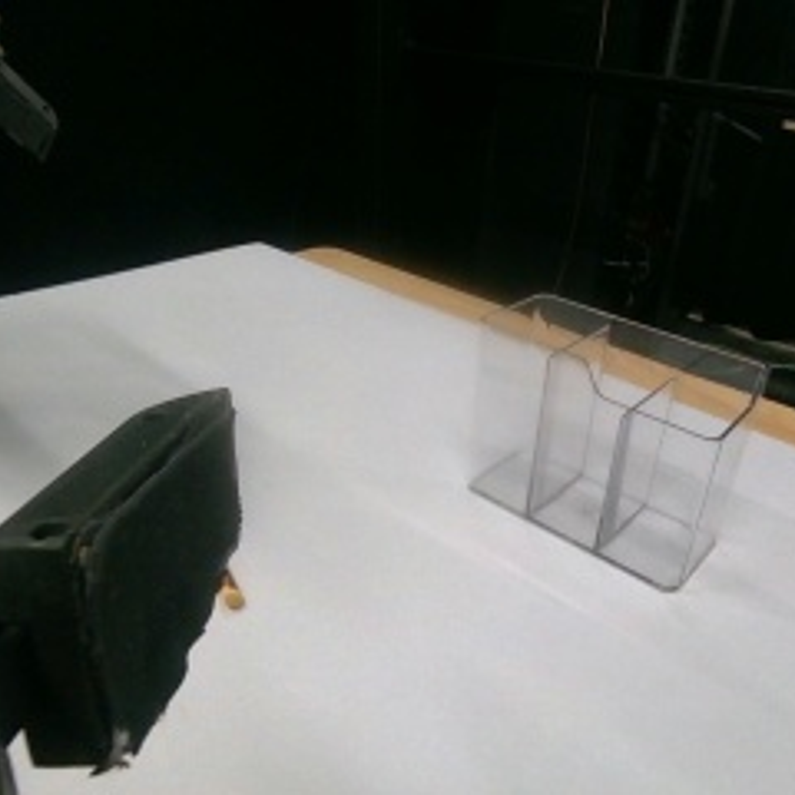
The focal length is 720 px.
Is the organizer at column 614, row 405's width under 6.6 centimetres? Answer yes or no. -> no
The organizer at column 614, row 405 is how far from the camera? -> 32.6 centimetres
